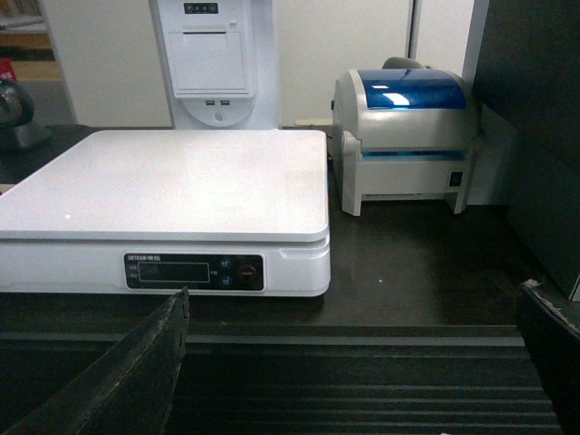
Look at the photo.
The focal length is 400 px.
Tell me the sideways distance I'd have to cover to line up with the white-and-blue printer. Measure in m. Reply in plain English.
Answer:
The left/right displacement of the white-and-blue printer relative to the tool tip is 0.099 m to the right.
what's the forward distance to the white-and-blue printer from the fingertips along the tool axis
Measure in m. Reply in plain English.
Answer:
The forward distance from the fingertips along the tool axis to the white-and-blue printer is 0.407 m.
